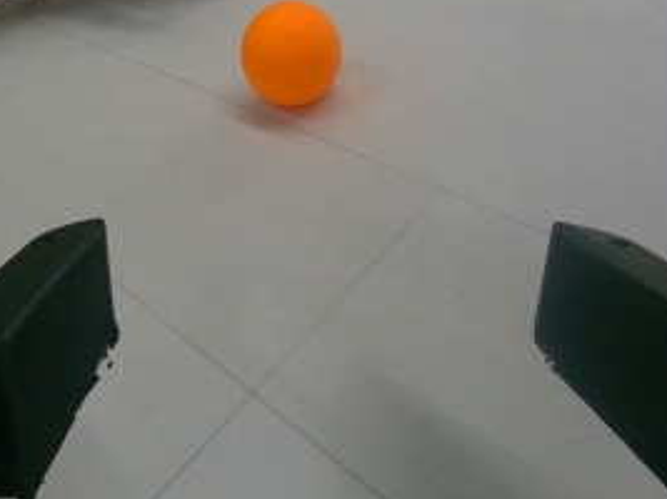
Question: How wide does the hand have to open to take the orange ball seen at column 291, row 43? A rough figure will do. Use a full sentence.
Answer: The span of the orange ball seen at column 291, row 43 from edge to edge is 38 mm.

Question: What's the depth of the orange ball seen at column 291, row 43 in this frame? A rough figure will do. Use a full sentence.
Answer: The orange ball seen at column 291, row 43 appears at a camera distance of 200 mm.

